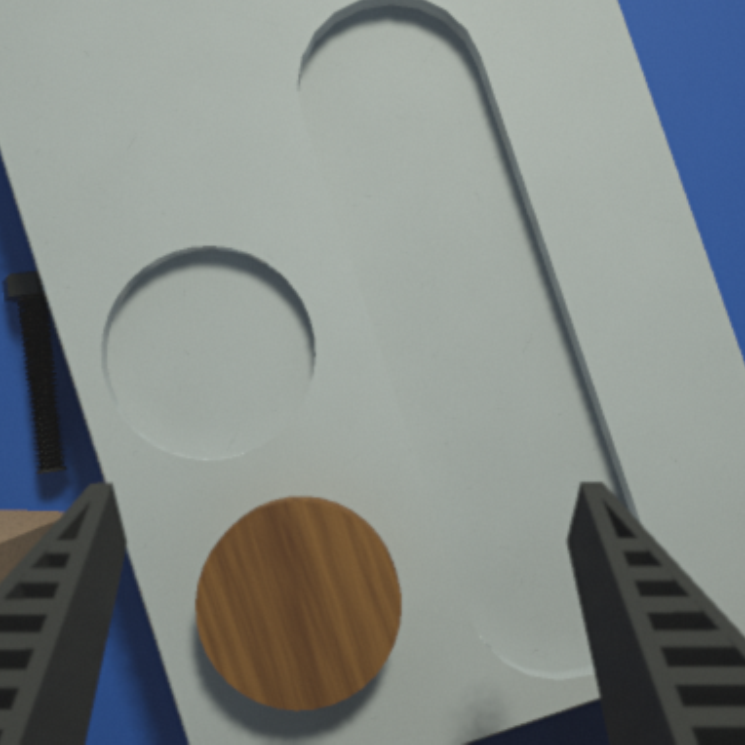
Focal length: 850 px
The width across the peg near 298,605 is 1.7 inches.
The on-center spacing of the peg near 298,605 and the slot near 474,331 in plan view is 2.7 inches.
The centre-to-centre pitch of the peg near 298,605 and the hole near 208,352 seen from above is 2.2 inches.
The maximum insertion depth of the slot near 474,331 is 0.2 inches.
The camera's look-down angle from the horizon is 87°.
